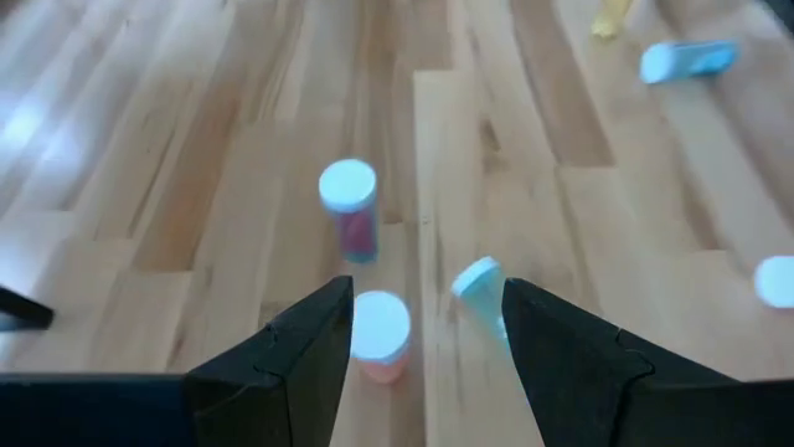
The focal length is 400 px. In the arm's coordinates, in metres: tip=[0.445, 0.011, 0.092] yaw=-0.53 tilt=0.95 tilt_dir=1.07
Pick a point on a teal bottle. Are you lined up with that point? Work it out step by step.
Teal bottle: at (481, 288)
Where the gripper would land if lowered vertically: (430, 386)
Offset right in the picture ≈ 0.028 m
Offset up in the picture ≈ 0.043 m
Picture right, in the arm's axes = (cos(yaw), sin(yaw)) = (cos(-0.53), sin(-0.53)) = (0.863, -0.506)
Picture up, in the arm's axes = (-sin(yaw), cos(yaw)) = (0.506, 0.863)
Move = offset right × picture right + offset up × picture up = 0.028 × (0.863, -0.506) + 0.043 × (0.506, 0.863) = (0.046, 0.023) m
Goal = tip + move = (0.445, 0.011) + (0.046, 0.023) = (0.491, 0.034) m
Length of the move = √(0.046² + 0.023²) = 0.051 m
Lined up (within 0.02 m)? 0.051 ≥ 0.02, so no
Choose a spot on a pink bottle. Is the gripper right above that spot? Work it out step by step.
Pink bottle: at (380, 334)
Where the gripper would land if lowered vertically: (430, 386)
Offset right in the picture ≈ -0.019 m
Offset up in the picture ≈ 0.005 m
Picture right, in the arm's axes = (cos(yaw), sin(yaw)) = (cos(-0.53), sin(-0.53)) = (0.863, -0.506)
Picture up, in the arm's axes = (-sin(yaw), cos(yaw)) = (0.506, 0.863)
Move = offset right × picture right + offset up × picture up = -0.019 × (0.863, -0.506) + 0.005 × (0.506, 0.863) = (-0.014, 0.014) m
Goal = tip + move = (0.445, 0.011) + (-0.014, 0.014) = (0.431, 0.025) m
Length of the move = √((-0.014)² + 0.014²) = 0.01980 m
Lined up (within 0.02 m)? 0.01980 < 0.02, so yes
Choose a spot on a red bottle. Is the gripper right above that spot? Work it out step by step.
Red bottle: at (350, 207)
Where the gripper would land if lowered vertically: (430, 386)
Offset right in the picture ≈ -0.034 m
Offset up in the picture ≈ 0.065 m
Picture right, in the arm's axes = (cos(yaw), sin(yaw)) = (cos(-0.53), sin(-0.53)) = (0.863, -0.506)
Picture up, in the arm's axes = (-sin(yaw), cos(yaw)) = (0.506, 0.863)
Move = offset right × picture right + offset up × picture up = -0.034 × (0.863, -0.506) + 0.065 × (0.506, 0.863) = (0.004, 0.073) m
Goal = tip + move = (0.445, 0.011) + (0.004, 0.073) = (0.449, 0.084) m
Length of the move = √(0.004² + 0.073²) = 0.073 m
Lined up (within 0.02 m)? 0.073 ≥ 0.02, so no
